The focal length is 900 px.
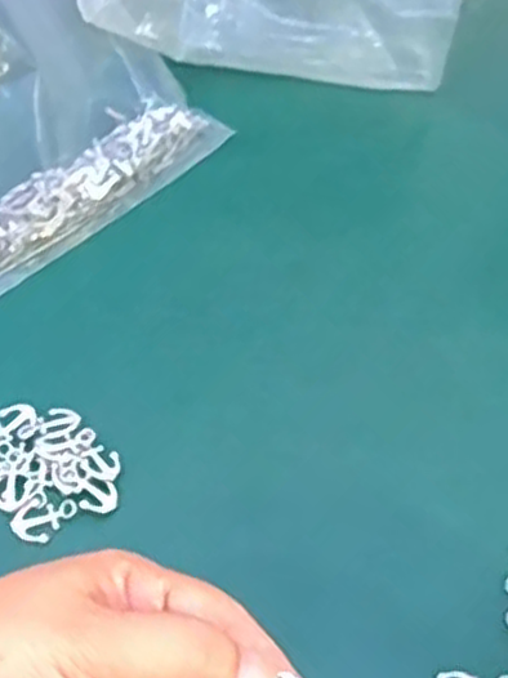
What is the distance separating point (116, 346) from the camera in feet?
1.238

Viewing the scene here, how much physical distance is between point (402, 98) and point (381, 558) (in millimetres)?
245

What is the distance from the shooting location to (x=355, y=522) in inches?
13.69

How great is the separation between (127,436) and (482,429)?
0.472ft

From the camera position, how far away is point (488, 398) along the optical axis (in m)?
0.383

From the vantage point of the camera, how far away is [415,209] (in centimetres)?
43.5

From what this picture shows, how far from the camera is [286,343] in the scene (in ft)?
1.269

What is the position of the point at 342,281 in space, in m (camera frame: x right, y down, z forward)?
(0.039, -0.026, 0.409)

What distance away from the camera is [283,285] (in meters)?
0.403

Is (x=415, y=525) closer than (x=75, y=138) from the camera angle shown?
Yes

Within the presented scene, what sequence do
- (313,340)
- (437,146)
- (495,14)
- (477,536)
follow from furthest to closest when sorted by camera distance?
1. (495,14)
2. (437,146)
3. (313,340)
4. (477,536)

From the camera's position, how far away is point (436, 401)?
14.98 inches

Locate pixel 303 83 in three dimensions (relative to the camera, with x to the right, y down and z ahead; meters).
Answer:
(0.026, -0.133, 0.466)

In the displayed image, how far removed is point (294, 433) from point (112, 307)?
3.77 inches

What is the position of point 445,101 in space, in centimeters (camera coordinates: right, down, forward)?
(9.9, -12.3, 47.1)

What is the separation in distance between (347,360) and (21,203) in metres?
0.161

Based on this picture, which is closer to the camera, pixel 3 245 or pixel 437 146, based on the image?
pixel 3 245

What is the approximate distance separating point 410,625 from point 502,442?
0.086m

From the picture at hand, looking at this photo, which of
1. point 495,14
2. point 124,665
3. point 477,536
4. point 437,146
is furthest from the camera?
point 495,14

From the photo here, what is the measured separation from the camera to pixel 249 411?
367 millimetres

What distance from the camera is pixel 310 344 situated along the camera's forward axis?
0.388 metres

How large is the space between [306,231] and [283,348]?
2.61 inches

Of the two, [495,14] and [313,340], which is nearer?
[313,340]
